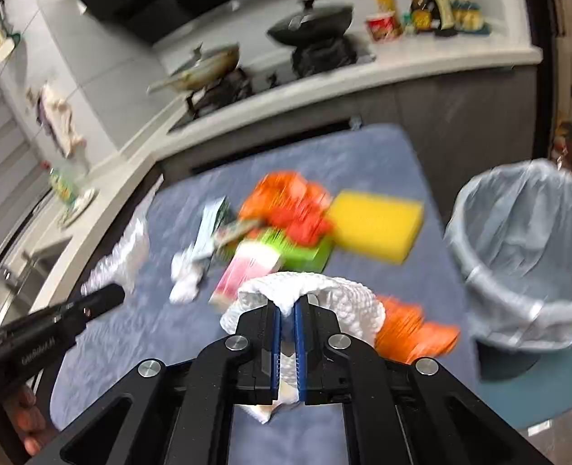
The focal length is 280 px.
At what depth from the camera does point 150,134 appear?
101.4 centimetres

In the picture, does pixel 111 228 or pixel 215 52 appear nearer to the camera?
pixel 111 228

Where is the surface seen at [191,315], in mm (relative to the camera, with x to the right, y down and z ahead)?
(-132, 118, 368)

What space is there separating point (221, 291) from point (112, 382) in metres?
0.256

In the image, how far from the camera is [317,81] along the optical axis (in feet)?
2.260

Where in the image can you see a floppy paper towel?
(309, 290)

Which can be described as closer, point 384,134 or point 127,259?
point 127,259

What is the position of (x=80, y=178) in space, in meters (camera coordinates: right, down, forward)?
(-0.884, -0.218, 0.959)

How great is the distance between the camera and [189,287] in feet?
1.269

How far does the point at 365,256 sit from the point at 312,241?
6.8 centimetres

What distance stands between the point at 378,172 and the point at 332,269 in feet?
0.628

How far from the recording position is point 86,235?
582 mm

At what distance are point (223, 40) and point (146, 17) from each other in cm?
39.0

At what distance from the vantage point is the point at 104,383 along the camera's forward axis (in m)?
0.331

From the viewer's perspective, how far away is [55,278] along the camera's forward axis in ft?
1.645

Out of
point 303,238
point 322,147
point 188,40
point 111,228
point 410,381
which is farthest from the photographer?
point 188,40

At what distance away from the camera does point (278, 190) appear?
403 millimetres

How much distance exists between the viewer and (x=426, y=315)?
9.61 inches
